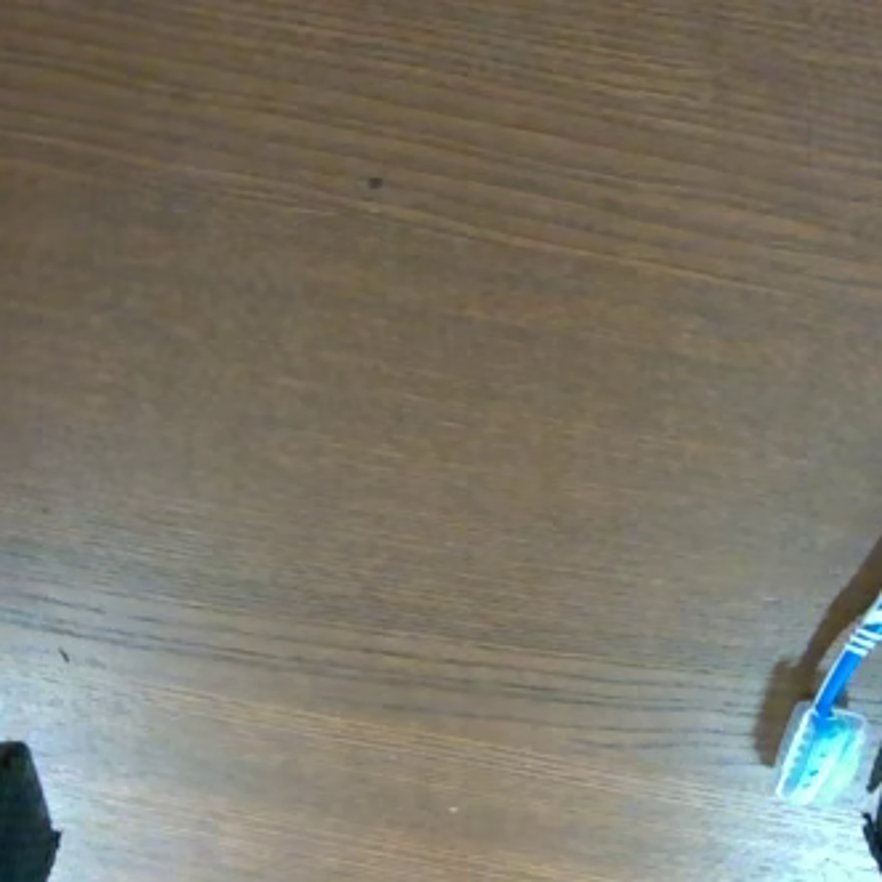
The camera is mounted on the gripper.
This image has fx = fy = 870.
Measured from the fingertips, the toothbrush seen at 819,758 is 25.0 cm away.
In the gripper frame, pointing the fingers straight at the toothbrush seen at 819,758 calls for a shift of 12.3 cm right and 14.9 cm down.
